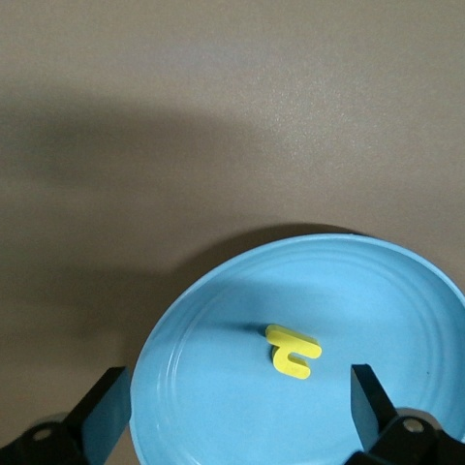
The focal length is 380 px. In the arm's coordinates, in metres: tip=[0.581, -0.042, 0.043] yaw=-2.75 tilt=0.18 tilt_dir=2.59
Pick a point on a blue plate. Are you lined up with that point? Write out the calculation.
Blue plate: pixel (212, 402)
Spot straight below the gripper: (236, 324)
Offset right in the picture ≈ -0.015 m
Offset up in the picture ≈ -0.049 m
Picture right, in the arm's axes = (cos(yaw), sin(yaw)) = (cos(-2.75), sin(-2.75)) = (-0.924, -0.382)
Picture up, in the arm's axes = (-sin(yaw), cos(yaw)) = (0.382, -0.924)
Move = offset right × picture right + offset up × picture up = -0.015 × (-0.924, -0.382) + (-0.049) × (0.382, -0.924) = (-0.005, 0.051) m
Target = tip + move = (0.581, -0.042) + (-0.005, 0.051) = (0.576, 0.009) m
Length of the move = √((-0.005)² + 0.051²) = 0.051 m
Lined up (within 0.02 m)? 0.051 ≥ 0.02, so no
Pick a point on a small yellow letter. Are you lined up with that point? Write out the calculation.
Small yellow letter: pixel (288, 343)
Spot straight below the gripper: (236, 324)
Offset right in the picture ≈ 0.027 m
Offset up in the picture ≈ -0.010 m
Picture right, in the arm's axes = (cos(yaw), sin(yaw)) = (cos(-2.75), sin(-2.75)) = (-0.924, -0.382)
Picture up, in the arm's axes = (-sin(yaw), cos(yaw)) = (0.382, -0.924)
Move = offset right × picture right + offset up × picture up = 0.027 × (-0.924, -0.382) + (-0.010) × (0.382, -0.924) = (-0.029, -0.001) m
Target = tip + move = (0.581, -0.042) + (-0.029, -0.001) = (0.552, -0.043) m
Length of the move = √((-0.029)² + (-0.001)²) = 0.029 m
Lined up (within 0.02 m)? 0.029 ≥ 0.02, so no
